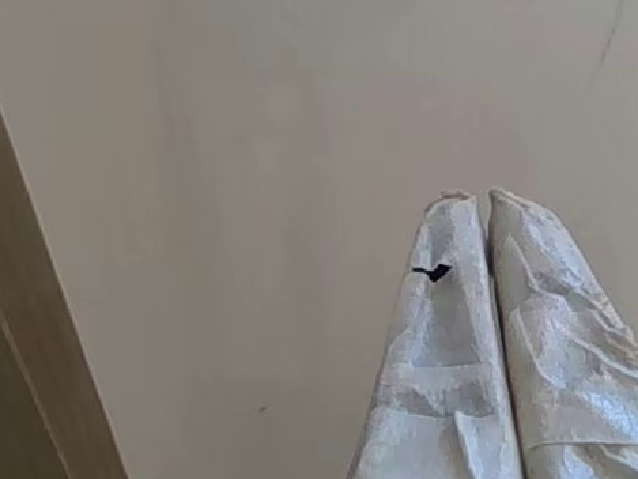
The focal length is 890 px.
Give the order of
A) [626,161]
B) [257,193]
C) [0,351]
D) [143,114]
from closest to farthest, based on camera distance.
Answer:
[0,351], [143,114], [257,193], [626,161]

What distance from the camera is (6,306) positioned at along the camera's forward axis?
0.231 m

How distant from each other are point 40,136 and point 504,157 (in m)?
0.283

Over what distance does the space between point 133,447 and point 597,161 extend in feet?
1.177

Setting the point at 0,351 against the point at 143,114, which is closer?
the point at 0,351

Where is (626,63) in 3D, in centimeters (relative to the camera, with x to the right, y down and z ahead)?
(19.8, -11.3, 55.5)

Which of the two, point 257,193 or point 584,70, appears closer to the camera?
point 257,193

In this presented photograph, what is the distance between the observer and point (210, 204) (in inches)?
18.22

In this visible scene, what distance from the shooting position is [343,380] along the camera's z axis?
610 millimetres

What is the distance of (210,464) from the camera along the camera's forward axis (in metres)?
0.594

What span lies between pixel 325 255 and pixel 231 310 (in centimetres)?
6.3

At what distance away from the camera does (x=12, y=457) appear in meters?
0.261

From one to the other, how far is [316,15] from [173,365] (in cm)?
21.8

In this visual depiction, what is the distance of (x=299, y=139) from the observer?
0.467 meters

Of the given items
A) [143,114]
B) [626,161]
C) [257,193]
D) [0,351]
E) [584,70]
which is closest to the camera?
[0,351]

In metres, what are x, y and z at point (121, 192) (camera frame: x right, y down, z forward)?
(-0.092, -0.022, 0.433)

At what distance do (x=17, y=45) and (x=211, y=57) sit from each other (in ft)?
0.276

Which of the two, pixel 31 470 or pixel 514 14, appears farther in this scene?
pixel 514 14

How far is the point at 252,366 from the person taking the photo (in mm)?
556

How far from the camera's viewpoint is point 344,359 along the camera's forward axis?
0.597 m

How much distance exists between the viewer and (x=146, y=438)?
1.797 ft

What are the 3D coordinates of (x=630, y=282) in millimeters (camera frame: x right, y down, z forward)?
(266, 37, 731)
